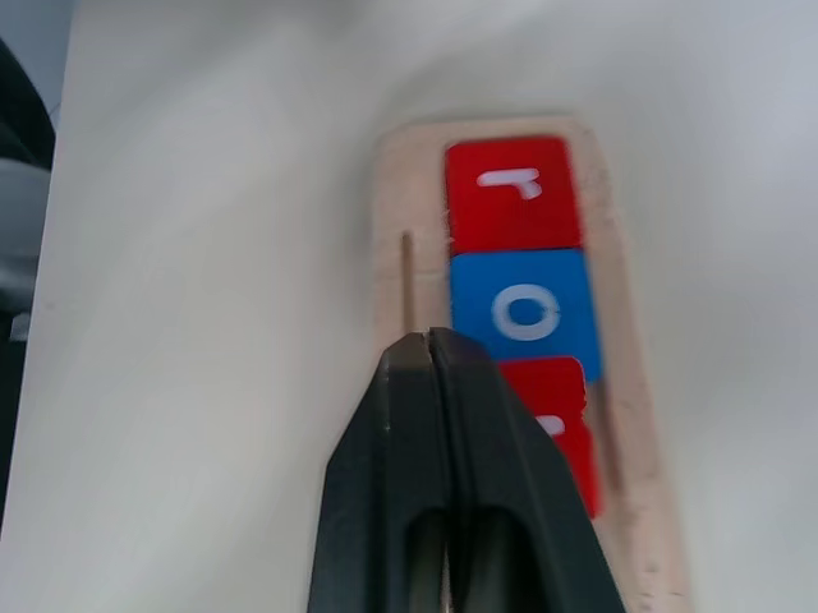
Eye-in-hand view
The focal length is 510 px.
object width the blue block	31 mm
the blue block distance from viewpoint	109 mm
